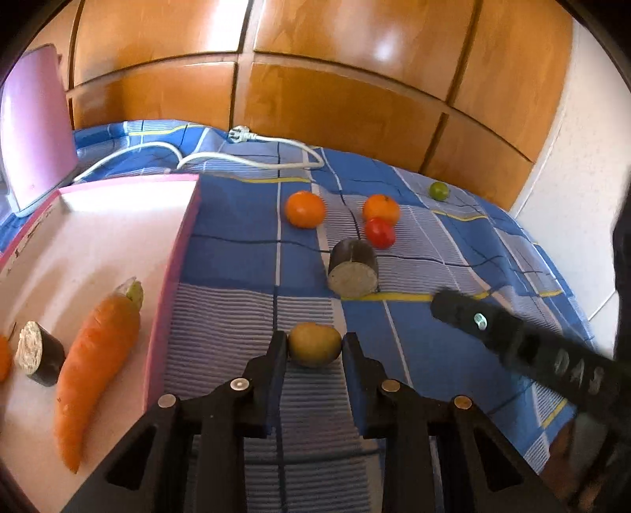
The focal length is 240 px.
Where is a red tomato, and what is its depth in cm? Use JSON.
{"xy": [379, 233], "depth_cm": 21.3}
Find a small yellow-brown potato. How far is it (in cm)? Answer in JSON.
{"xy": [314, 344], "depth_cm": 11.4}
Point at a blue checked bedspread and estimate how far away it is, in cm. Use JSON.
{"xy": [434, 355], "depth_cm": 14.7}
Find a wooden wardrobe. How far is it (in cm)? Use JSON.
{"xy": [335, 99], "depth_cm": 33.6}
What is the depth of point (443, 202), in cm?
35.4
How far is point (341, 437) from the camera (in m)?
0.099
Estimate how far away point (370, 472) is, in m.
0.087
